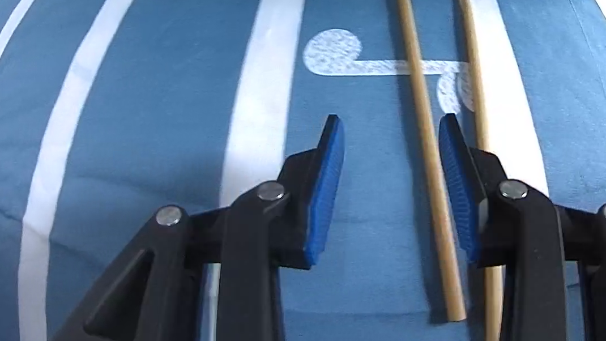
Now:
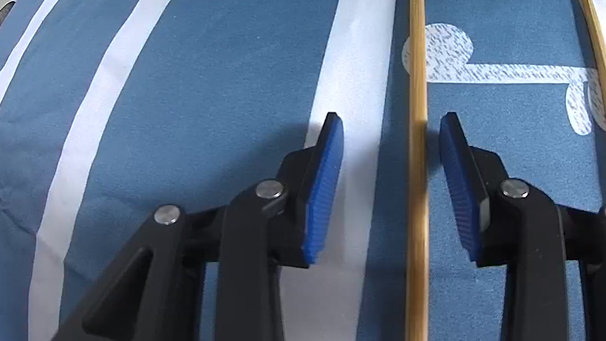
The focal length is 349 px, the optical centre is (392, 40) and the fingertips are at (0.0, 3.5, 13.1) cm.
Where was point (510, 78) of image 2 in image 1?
[390, 71]
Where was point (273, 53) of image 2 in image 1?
[207, 56]
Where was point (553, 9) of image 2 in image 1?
[435, 13]
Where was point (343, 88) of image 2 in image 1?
[259, 82]
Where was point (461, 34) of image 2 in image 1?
[352, 37]
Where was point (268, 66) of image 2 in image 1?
[204, 67]
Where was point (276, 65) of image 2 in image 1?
[210, 66]
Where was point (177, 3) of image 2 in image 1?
[131, 16]
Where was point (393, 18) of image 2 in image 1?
[300, 26]
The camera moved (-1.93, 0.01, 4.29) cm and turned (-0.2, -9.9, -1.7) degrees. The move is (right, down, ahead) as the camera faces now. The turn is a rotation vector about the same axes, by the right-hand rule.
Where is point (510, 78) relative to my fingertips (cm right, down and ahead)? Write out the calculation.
Match in image 1: (390, 71)
Lens distortion: too large to triangulate
Depth by eye: about 14.0 cm
Right of the camera: about 5.0 cm
Down from the camera: about 1.6 cm
From the fingertips = (right, down, depth) - fingertips = (5.0, 1.6, 14.0) - (0.0, 3.5, 13.1) = (5.0, -1.9, 0.9) cm
Between the fingers? maybe
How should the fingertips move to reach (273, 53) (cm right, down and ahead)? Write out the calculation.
Match in image 1: (207, 56)
Lens distortion: too large to triangulate
Depth by eye: about 14.7 cm
Right of the camera: about -5.2 cm
Down from the camera: about 0.6 cm
From the fingertips = (right, down, depth) - fingertips = (-5.2, 0.6, 14.7) - (0.0, 3.5, 13.1) = (-5.2, -2.9, 1.6) cm
Between the fingers? no
